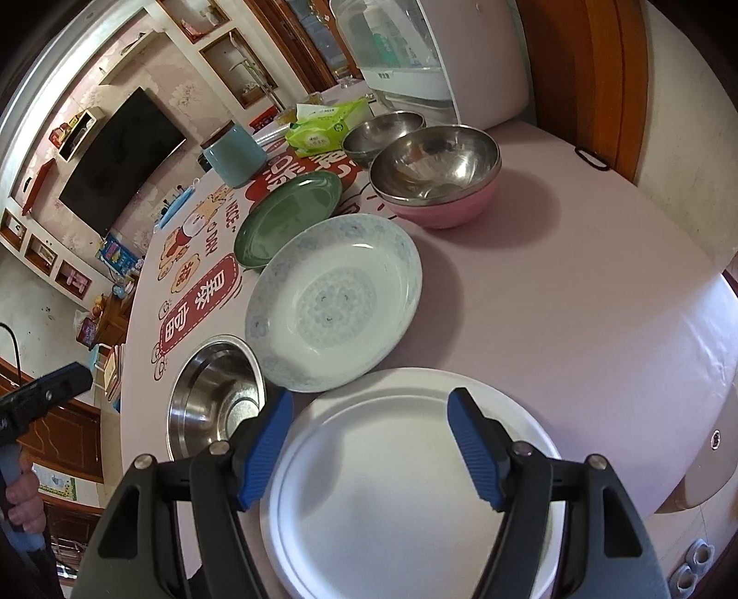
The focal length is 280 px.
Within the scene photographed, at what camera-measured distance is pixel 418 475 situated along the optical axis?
0.17 meters

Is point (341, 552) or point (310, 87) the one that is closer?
point (341, 552)

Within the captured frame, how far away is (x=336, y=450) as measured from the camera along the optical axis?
0.650 ft

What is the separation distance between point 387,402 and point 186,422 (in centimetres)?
21.5

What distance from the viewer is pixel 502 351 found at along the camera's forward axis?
18.8cm

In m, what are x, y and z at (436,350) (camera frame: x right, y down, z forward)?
(0.049, 0.025, 0.208)

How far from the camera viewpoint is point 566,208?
21.3 centimetres

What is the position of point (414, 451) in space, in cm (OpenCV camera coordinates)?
(3.0, 9.3, 17.9)

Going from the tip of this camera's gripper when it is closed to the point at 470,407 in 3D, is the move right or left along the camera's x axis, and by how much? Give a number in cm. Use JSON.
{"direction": "right", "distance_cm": 3.6}

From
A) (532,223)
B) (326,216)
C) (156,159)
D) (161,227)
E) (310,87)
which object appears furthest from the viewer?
(156,159)

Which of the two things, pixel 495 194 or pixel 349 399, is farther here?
pixel 495 194

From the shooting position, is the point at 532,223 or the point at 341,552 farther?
the point at 532,223

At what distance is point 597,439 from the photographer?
13.1 cm

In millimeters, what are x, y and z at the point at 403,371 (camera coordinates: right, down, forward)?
(22, 36, 188)

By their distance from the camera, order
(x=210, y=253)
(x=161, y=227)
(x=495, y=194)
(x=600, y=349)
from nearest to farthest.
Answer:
(x=600, y=349), (x=495, y=194), (x=210, y=253), (x=161, y=227)

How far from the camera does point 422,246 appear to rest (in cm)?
25.7

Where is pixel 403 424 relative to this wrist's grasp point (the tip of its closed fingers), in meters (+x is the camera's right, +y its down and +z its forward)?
(0.022, 0.040, 0.062)

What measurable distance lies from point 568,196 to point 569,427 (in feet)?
0.73

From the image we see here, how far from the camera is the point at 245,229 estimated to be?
374mm

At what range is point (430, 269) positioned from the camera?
0.24 meters

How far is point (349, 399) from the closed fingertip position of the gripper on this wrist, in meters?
0.07

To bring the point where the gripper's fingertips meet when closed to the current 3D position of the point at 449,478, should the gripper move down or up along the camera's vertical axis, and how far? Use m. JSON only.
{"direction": "down", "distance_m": 0.071}

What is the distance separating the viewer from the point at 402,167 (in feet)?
0.80

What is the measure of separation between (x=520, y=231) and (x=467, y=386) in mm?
153

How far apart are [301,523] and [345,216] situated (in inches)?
11.22

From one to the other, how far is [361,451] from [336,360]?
0.08m

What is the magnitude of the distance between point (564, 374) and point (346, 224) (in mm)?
238
